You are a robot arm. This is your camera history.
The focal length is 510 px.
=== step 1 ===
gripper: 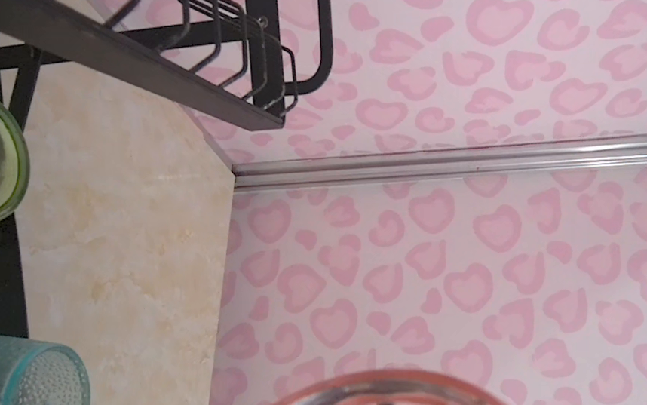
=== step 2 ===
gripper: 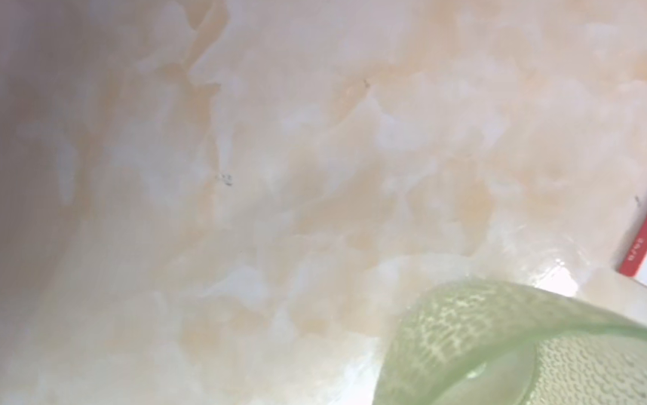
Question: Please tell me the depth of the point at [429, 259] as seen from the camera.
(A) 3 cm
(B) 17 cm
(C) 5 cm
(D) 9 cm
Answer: B

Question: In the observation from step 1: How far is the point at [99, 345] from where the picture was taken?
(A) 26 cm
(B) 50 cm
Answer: B

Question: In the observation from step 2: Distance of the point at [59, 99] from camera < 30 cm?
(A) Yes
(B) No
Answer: A

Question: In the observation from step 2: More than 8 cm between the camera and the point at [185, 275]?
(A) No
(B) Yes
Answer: B

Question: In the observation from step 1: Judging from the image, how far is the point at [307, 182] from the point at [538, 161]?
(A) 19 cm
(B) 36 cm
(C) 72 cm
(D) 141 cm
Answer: B

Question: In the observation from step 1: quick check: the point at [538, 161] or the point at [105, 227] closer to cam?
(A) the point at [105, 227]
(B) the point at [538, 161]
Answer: A

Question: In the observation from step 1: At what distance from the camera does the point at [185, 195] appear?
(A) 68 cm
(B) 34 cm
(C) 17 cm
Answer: A

